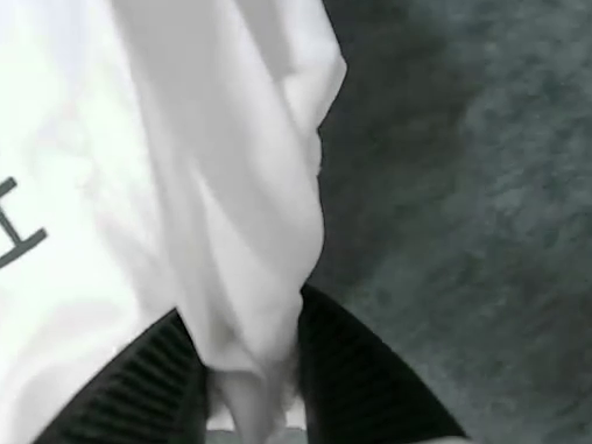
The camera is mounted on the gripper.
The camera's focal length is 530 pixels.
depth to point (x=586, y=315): 16 cm
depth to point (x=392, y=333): 16 cm
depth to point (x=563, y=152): 14 cm
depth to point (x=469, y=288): 15 cm
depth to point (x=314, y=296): 13 cm
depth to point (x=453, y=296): 16 cm
